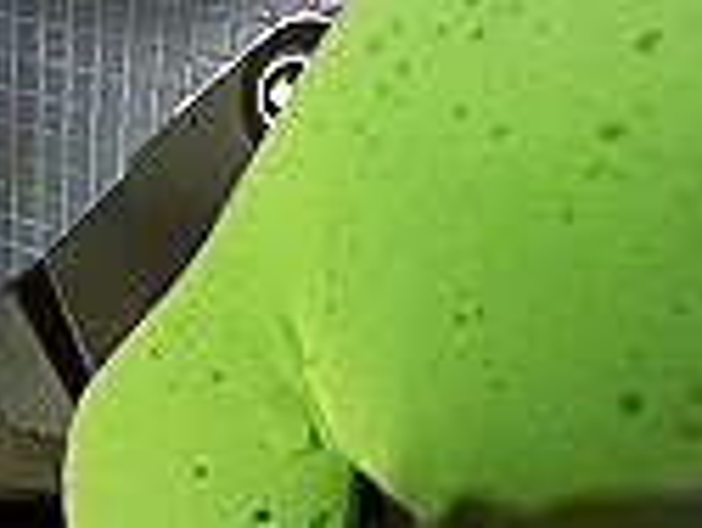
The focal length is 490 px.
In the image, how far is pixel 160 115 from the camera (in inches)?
26.58

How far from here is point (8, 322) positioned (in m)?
0.48

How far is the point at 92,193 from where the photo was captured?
73.4cm

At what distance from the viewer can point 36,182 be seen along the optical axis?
75.6 cm

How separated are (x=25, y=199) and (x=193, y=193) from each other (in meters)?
0.58

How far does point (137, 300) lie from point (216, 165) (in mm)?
179

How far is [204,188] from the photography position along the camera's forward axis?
36.5 cm

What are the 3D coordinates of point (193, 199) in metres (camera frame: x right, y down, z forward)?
(-0.121, -0.050, 0.370)

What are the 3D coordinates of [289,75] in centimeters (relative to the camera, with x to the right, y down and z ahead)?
(-4.1, -12.3, 32.0)

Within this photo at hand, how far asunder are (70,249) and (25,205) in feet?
1.25

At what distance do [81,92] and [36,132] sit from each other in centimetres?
11.1

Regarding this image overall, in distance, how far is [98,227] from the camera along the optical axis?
0.47m

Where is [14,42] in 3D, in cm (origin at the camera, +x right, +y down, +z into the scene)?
(-51.2, -33.9, 70.7)

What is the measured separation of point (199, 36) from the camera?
2.088 ft

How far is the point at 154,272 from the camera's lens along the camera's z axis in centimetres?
44.2

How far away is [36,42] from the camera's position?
0.70 meters
